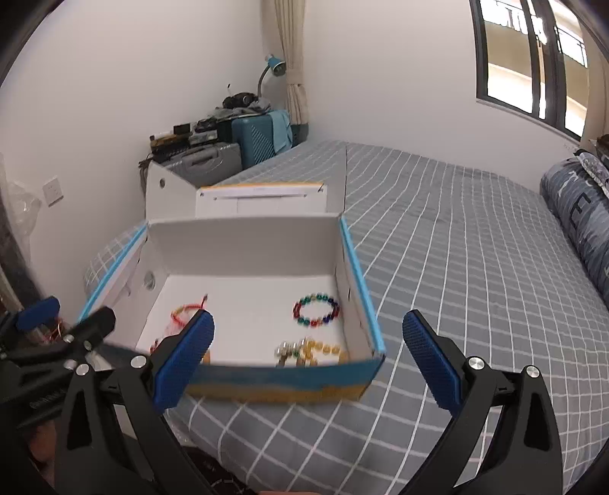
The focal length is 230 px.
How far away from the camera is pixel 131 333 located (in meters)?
0.264

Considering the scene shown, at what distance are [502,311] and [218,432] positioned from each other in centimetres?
48.9

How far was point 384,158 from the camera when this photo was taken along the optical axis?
3.447 ft

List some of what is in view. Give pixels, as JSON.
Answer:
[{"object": "folded blue quilt", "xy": [579, 212]}, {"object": "window", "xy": [533, 60]}, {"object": "multicoloured bead bracelet", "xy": [316, 308]}]

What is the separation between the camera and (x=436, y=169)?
3.149ft

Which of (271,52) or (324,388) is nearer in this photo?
(324,388)

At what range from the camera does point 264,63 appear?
44.90 inches

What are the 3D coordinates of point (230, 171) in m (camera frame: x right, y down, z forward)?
(-0.370, -0.354, 1.001)

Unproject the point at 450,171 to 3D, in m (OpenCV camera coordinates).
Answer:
(0.673, -0.372, 0.948)

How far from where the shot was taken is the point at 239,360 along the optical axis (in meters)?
0.276

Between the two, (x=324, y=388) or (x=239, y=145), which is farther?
(x=239, y=145)

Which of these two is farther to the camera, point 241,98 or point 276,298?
point 241,98

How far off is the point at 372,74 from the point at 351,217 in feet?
3.078

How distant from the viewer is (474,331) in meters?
0.291

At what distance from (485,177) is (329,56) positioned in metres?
1.066

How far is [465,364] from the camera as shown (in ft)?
0.203

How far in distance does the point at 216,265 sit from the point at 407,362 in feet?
1.127

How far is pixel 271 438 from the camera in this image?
192 millimetres
